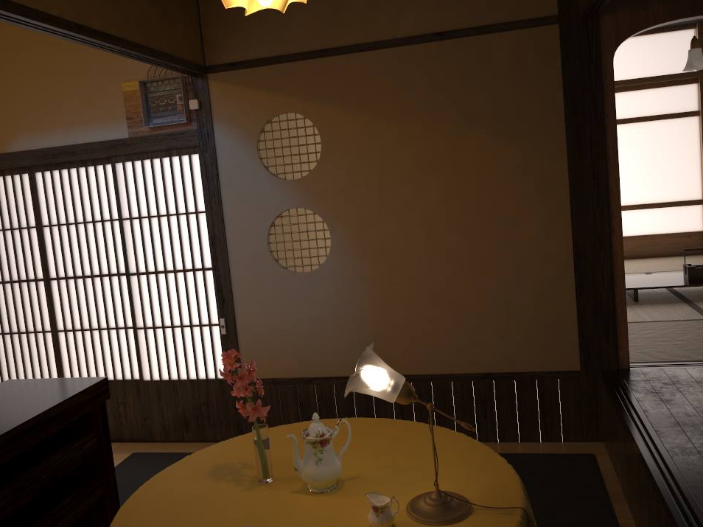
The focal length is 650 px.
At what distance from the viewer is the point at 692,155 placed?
1130 cm

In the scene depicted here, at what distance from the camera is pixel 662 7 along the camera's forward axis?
3.52 metres

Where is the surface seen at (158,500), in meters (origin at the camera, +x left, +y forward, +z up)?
(0.64, 2.19, -0.79)

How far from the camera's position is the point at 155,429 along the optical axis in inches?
181

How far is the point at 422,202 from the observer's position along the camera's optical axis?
395 cm

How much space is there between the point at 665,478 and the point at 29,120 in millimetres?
4311

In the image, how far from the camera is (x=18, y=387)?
271 centimetres

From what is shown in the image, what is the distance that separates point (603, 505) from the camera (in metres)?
3.21

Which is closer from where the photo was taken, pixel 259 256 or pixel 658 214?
pixel 259 256

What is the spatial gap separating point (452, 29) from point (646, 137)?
894cm

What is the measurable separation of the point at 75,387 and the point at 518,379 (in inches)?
99.1

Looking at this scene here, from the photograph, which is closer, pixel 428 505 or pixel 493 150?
pixel 428 505

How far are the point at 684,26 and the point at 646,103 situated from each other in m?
4.35

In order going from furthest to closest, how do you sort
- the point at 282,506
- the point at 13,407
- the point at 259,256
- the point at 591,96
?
the point at 259,256
the point at 591,96
the point at 13,407
the point at 282,506

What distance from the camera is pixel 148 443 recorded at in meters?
4.59

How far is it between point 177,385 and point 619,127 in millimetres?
9680

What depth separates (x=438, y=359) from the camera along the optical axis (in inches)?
160

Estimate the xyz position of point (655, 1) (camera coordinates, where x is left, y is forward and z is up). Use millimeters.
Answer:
(-1649, 3522, 1423)

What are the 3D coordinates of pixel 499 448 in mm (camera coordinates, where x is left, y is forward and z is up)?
(-889, 3972, -1112)

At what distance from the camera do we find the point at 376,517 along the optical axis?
1.86m

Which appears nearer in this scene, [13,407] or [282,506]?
[282,506]

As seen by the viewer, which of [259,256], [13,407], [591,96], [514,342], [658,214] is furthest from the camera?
[658,214]

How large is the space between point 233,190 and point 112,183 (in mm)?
2768
